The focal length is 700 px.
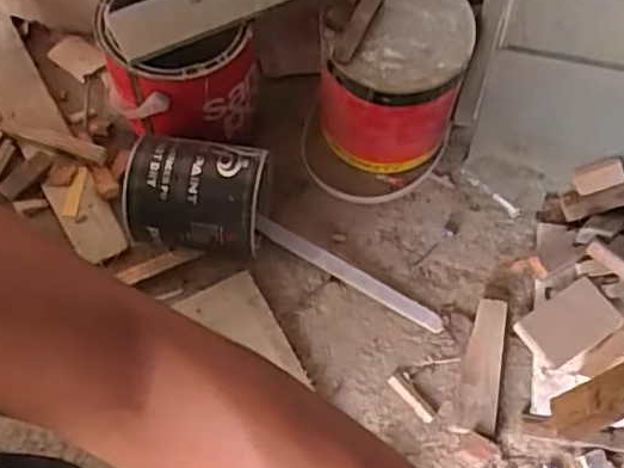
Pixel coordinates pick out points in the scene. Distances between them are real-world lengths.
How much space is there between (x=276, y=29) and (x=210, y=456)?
59.5cm

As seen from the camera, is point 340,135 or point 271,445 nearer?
point 271,445

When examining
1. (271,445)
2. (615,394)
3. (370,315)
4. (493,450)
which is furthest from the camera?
(370,315)

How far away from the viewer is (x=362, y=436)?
29.7 cm

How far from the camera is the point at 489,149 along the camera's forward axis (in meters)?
0.77

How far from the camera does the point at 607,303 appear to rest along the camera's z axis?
0.70m

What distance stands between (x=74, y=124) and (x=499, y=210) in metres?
0.48

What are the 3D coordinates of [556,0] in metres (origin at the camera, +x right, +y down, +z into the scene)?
(0.242, -0.230, 0.696)

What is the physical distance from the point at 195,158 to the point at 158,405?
0.43 m

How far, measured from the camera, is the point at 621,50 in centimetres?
71.0

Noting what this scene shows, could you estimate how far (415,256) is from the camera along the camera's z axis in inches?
29.58

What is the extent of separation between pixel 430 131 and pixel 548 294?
0.21 metres

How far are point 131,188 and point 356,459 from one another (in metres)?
0.46

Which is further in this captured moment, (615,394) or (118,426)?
(615,394)

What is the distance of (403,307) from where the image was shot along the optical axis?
0.72 metres

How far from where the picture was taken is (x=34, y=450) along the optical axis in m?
0.65

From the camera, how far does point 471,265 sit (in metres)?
0.75

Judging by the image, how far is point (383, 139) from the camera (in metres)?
0.72

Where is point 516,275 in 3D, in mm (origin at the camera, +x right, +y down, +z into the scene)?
(220, 45, 746)

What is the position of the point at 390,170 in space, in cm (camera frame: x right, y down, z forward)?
(8.9, -7.1, 78.7)

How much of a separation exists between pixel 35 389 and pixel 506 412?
1.758 ft

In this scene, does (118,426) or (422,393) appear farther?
(422,393)

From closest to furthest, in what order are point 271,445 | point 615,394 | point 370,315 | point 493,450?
point 271,445, point 615,394, point 493,450, point 370,315
